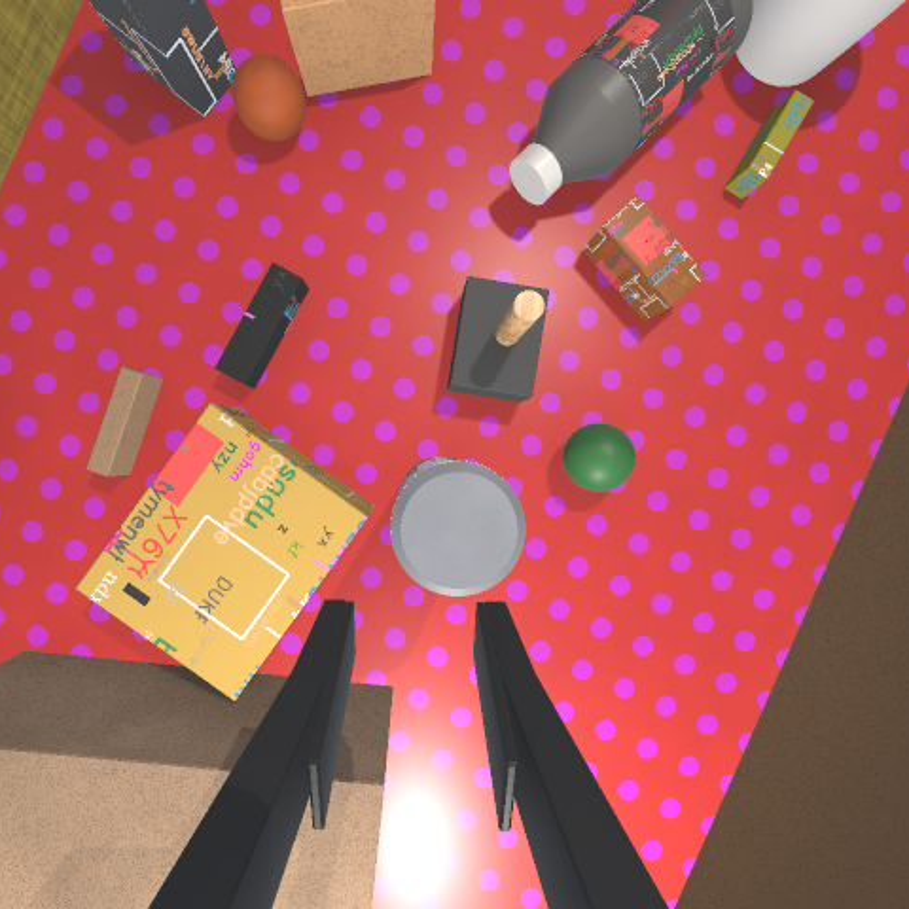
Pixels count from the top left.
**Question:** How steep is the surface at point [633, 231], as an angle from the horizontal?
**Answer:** 0 degrees.

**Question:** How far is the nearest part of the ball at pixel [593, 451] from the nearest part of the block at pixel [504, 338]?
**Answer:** 4 centimeters.

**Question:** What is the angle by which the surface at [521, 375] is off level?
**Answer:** 0 degrees.

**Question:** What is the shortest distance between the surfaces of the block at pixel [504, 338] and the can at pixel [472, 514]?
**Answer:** 4 centimeters.

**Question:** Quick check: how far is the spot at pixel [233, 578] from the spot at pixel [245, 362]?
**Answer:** 13 centimeters.

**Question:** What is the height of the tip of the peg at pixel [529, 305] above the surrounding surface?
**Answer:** 5 centimeters.

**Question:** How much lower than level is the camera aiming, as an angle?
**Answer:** 85 degrees.

